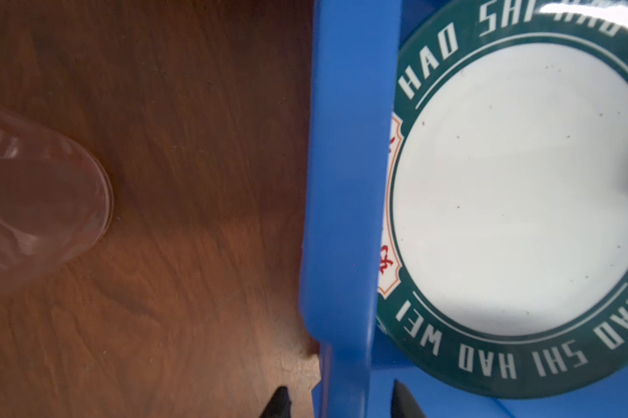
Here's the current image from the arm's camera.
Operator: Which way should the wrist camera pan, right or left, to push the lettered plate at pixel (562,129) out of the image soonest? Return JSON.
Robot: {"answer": "left"}
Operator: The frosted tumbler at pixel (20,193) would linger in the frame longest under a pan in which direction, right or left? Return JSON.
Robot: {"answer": "left"}
